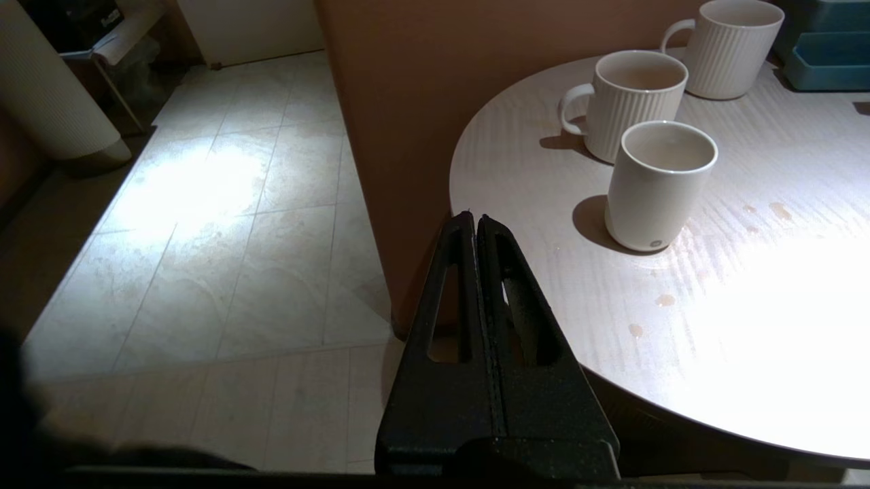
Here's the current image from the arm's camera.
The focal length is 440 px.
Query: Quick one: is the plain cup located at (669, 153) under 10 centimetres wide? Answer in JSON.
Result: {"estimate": true}
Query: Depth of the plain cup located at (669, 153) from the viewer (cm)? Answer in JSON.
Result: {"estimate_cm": 39.5}
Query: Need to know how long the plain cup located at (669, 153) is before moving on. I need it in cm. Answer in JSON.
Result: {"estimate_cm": 11.8}
